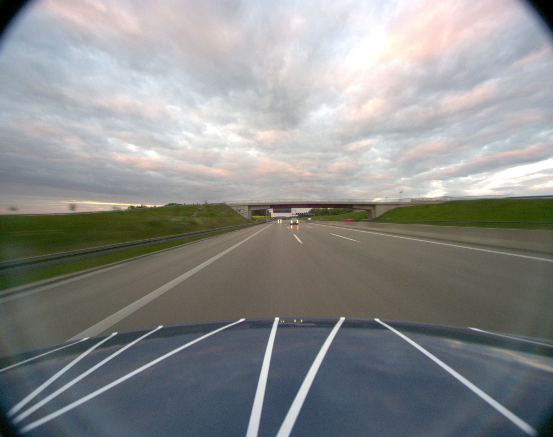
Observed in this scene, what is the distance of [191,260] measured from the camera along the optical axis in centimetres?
819

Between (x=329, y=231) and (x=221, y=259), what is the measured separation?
17.0m

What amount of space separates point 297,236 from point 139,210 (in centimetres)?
6760

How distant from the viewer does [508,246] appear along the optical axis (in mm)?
8153

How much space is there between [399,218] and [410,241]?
47.4 meters

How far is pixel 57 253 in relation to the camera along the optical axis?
7.75m

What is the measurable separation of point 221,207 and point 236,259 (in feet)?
190

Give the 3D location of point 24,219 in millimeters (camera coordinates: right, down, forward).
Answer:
(-10558, -32, 8114)

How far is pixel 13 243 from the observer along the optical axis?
6.87 metres

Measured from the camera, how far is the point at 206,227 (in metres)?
23.6

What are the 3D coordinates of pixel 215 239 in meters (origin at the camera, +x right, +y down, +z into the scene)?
(-5.15, 1.60, 16.17)

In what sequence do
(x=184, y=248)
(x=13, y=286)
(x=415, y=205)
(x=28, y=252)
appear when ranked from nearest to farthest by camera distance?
(x=13, y=286) → (x=28, y=252) → (x=184, y=248) → (x=415, y=205)

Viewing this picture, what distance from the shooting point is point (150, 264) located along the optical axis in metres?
7.53

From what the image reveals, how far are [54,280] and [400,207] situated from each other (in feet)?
233

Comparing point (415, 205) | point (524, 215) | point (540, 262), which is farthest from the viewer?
point (415, 205)

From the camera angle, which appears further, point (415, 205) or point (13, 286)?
point (415, 205)

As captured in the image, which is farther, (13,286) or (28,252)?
(28,252)

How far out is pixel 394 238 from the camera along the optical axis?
13969mm

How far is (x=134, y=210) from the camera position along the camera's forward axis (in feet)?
213

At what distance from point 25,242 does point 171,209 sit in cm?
6236

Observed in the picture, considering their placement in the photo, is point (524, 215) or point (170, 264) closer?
point (170, 264)

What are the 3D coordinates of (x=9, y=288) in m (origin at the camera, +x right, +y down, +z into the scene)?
(-6.52, 1.65, 4.72)

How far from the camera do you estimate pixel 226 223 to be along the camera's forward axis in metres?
32.3
